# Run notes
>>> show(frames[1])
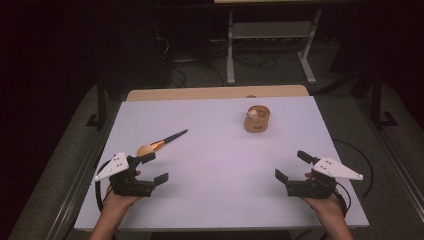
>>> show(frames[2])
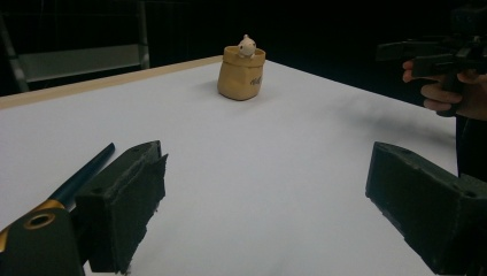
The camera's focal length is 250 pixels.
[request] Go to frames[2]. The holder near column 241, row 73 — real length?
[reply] About 0.101 meters
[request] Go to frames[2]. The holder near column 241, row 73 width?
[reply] About 0.071 meters
